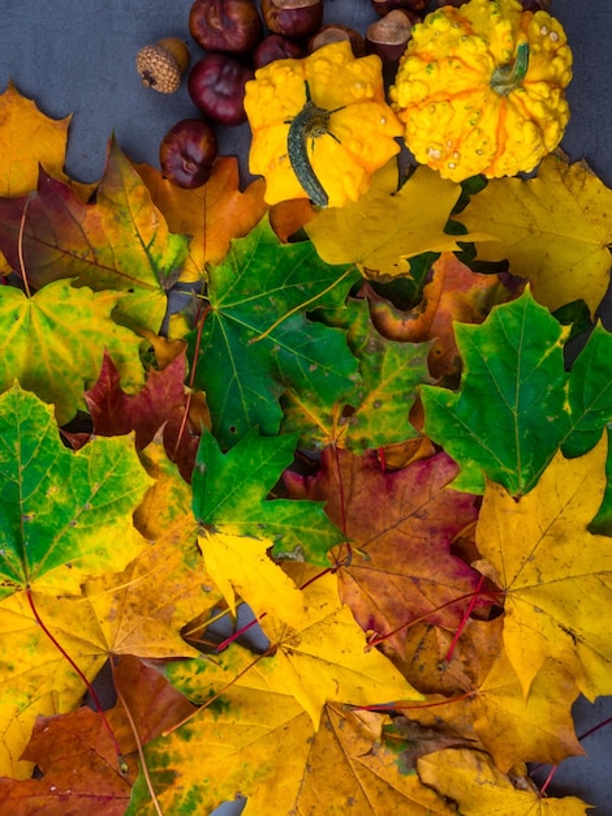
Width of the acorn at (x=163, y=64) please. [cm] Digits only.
2.1
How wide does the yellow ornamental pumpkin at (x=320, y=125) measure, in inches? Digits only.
2.6
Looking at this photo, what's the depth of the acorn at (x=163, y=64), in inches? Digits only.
20.1
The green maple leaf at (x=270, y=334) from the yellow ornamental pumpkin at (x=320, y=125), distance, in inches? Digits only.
3.5
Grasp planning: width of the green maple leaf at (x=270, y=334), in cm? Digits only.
8.9
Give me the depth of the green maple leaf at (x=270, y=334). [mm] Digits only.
502
